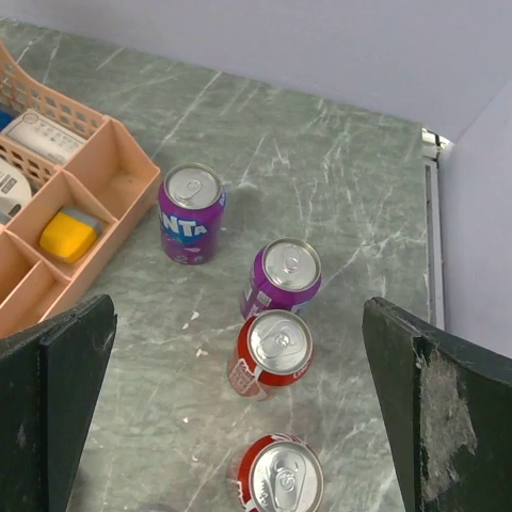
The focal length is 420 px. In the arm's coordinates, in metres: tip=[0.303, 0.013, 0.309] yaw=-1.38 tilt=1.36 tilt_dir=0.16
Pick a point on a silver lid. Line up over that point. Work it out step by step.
Silver lid: pixel (290, 260)
Going straight down, the gripper lands at: (204, 409)
Error right in the image ≈ 0.065 m
Error up in the image ≈ 0.114 m
Image right, in the arm's axes = (cos(yaw), sin(yaw)) = (cos(-1.38), sin(-1.38)) = (0.190, -0.982)
Image up, in the arm's axes = (-sin(yaw), cos(yaw)) = (0.982, 0.190)
Move = error right * image right + error up * image up = 0.065 * (0.190, -0.982) + 0.114 * (0.982, 0.190) = (0.124, -0.042) m
Goal = tip + move = (0.303, 0.013) + (0.124, -0.042) = (0.427, -0.029) m
Distance to move = sqrt(0.124^2 + (-0.042)^2) = 0.131 m
Lined up before moving (within 0.02 m)? 0.131 >= 0.02, so no
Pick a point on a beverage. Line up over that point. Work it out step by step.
Beverage: pixel (190, 192)
Going straight down, the gripper lands at: (204, 409)
Error right in the image ≈ -0.029 m
Error up in the image ≈ 0.178 m
Image right, in the arm's axes = (cos(yaw), sin(yaw)) = (cos(-1.38), sin(-1.38)) = (0.190, -0.982)
Image up, in the arm's axes = (-sin(yaw), cos(yaw)) = (0.982, 0.190)
Move = error right * image right + error up * image up = -0.029 * (0.190, -0.982) + 0.178 * (0.982, 0.190) = (0.169, 0.062) m
Goal = tip + move = (0.303, 0.013) + (0.169, 0.062) = (0.472, 0.075) m
Distance to move = sqrt(0.169^2 + 0.062^2) = 0.180 m
Lined up before moving (within 0.02 m)? 0.180 >= 0.02, so no
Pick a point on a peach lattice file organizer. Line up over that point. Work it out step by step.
Peach lattice file organizer: pixel (8, 253)
Going straight down, the gripper lands at: (204, 409)
Error right in the image ≈ -0.194 m
Error up in the image ≈ 0.124 m
Image right, in the arm's axes = (cos(yaw), sin(yaw)) = (cos(-1.38), sin(-1.38)) = (0.190, -0.982)
Image up, in the arm's axes = (-sin(yaw), cos(yaw)) = (0.982, 0.190)
Move = error right * image right + error up * image up = -0.194 * (0.190, -0.982) + 0.124 * (0.982, 0.190) = (0.085, 0.214) m
Goal = tip + move = (0.303, 0.013) + (0.085, 0.214) = (0.388, 0.227) m
Distance to move = sqrt(0.085^2 + 0.214^2) = 0.230 m
Lined up before moving (within 0.02 m)? 0.230 >= 0.02, so no
